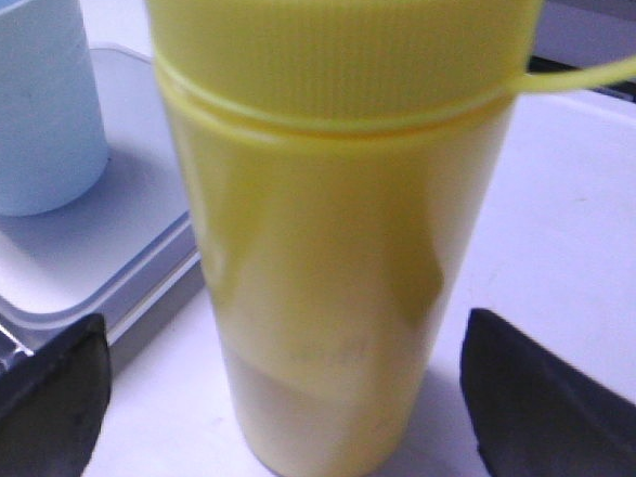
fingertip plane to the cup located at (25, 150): 0.08 metres.
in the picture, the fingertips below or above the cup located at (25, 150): Below.
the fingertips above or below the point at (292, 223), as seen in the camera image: Below.
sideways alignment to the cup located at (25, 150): Left: 0.09 metres.
